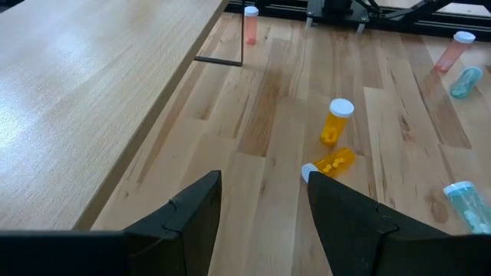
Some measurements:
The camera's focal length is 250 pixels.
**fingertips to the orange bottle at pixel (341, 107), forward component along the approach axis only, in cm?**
18.8 centimeters forward.

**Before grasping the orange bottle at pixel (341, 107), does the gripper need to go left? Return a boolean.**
False

